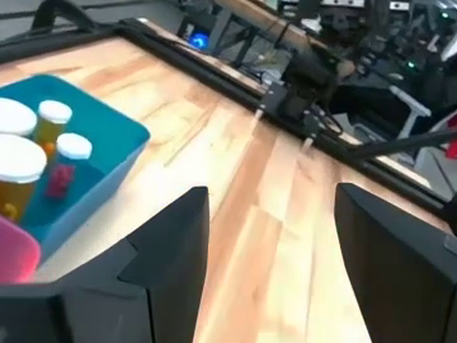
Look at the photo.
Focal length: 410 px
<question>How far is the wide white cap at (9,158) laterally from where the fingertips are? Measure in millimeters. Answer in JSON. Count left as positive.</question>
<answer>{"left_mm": 169}</answer>
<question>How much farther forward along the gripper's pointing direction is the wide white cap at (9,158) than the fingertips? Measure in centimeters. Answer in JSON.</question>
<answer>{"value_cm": 17.0}</answer>
